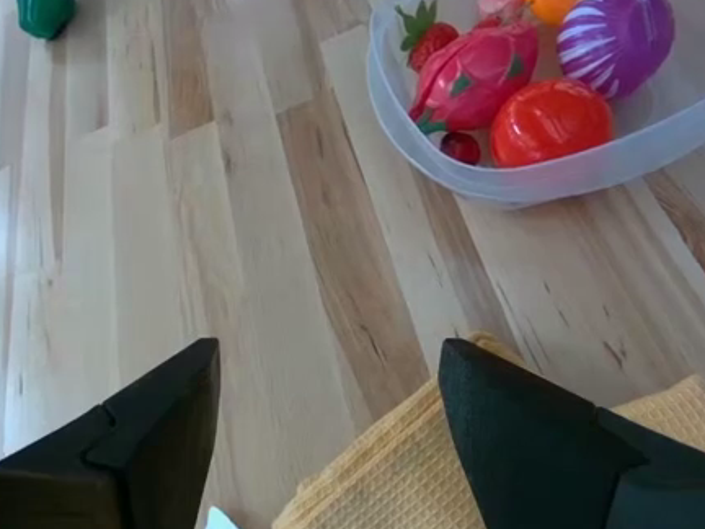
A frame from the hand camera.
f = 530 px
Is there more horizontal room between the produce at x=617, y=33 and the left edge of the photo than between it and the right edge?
Yes.
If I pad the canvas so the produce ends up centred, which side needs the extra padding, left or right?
Right.
